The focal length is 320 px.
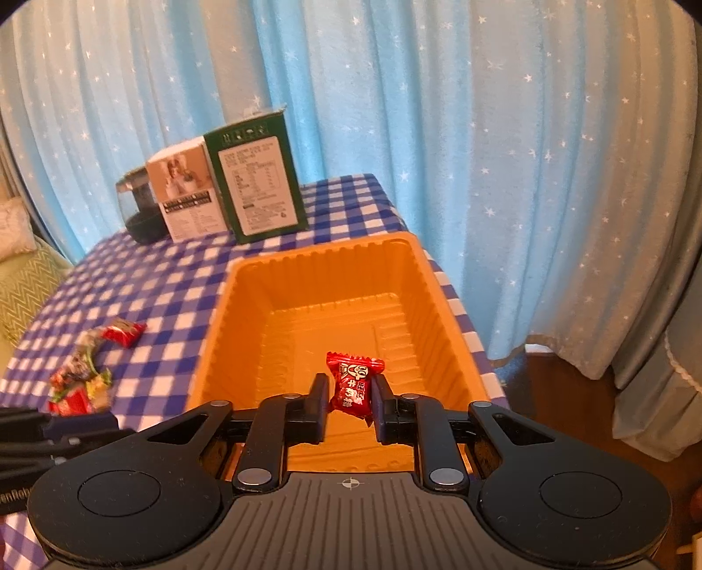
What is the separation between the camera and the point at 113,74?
60.7 cm

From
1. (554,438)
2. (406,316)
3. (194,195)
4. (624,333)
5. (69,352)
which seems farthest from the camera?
(624,333)

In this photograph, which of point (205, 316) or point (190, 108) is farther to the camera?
point (190, 108)

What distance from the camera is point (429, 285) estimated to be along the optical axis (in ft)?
0.948

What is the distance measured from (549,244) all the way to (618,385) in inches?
26.49

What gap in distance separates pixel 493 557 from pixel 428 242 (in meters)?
0.909

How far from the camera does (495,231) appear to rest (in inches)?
31.05

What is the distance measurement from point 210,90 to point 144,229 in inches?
17.43

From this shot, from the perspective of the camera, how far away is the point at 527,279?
88.6 centimetres

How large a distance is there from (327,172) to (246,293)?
1.661 ft

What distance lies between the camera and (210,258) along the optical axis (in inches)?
20.29

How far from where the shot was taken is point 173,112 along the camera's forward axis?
69.6 centimetres

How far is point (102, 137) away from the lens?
762 mm

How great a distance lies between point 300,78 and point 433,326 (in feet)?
2.342

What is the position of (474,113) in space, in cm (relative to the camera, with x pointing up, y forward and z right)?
(42.9, 61.4, 28.1)

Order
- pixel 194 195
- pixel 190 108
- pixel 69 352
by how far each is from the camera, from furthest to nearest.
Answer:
pixel 190 108 → pixel 194 195 → pixel 69 352

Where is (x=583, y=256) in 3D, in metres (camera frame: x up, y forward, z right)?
(0.149, 0.831, 0.730)

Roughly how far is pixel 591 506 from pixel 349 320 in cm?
32.6

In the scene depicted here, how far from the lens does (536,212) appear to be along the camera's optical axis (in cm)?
73.3

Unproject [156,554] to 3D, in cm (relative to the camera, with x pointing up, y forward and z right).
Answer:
(-3.8, 3.2, -2.9)

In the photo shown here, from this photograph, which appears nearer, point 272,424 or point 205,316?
point 272,424

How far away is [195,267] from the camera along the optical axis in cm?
50.4

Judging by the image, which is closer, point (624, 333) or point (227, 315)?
point (227, 315)
